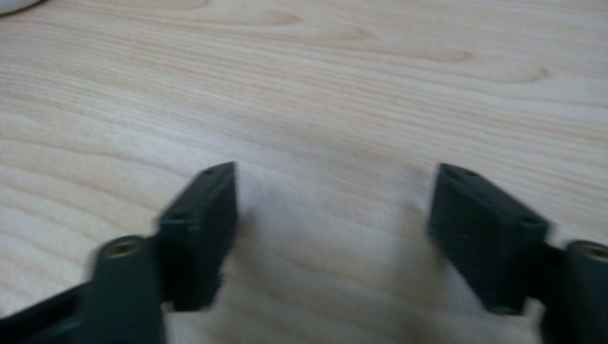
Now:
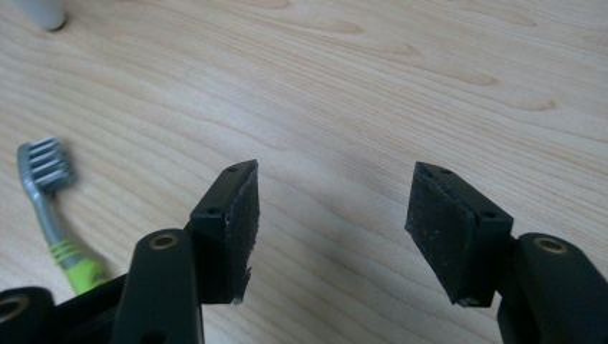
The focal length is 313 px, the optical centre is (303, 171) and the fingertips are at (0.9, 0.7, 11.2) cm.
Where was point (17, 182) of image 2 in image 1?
out of view
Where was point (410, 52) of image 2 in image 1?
[361, 36]
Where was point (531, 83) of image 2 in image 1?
[513, 52]
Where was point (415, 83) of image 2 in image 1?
[372, 71]
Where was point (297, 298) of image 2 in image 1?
out of view
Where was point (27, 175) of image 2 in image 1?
out of view
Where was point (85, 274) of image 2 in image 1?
out of view
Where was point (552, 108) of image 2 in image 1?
[545, 76]
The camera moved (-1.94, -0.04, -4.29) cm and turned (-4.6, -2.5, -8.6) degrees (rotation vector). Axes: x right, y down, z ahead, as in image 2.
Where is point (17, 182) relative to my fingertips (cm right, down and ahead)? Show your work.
Match in image 1: out of view, so can't triangulate
Estimated depth ≈ 14.9 cm
Right of the camera = (x - centre x) × depth / focal length = (17 - 303) × 14.9 / 313 = -13.6 cm
Down from the camera = (y - centre y) × depth / focal length = (182 - 171) × 14.9 / 313 = 0.5 cm
From the fingertips = (right, down, depth) - fingertips = (-13.6, 0.5, 14.9) - (0.9, 0.7, 11.2) = (-14.5, -0.2, 3.7) cm
Would closing now pinch that exact spot? no
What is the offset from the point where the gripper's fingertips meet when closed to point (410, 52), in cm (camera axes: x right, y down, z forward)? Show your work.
Match in image 1: (361, 36)
Lens distortion: small
With the camera's turn undone = (361, 36) rotated by (4.6, 2.5, 8.6) degrees = (400, 15)
Disparity in y = 15 - 52 = -37 px
Pixels from centre = 15 - 171 = -156 px
Depth = (focal length × move down - pixels from centre × move ahead) / disparity = (313 × (-0.04) - (-156) × (-4.29)) / (-37) = (-12.52 - 669.24) / (-37) = -681.76 / (-37) = 18.4 cm
Right of the camera ≈ 6.4 cm
Down from the camera ≈ -7.1 cm
From the fingertips = (right, down, depth) - fingertips = (6.4, -7.1, 18.4) - (0.9, 0.7, 11.2) = (5.5, -7.8, 7.2) cm
Would closing now pinch that exact spot? no
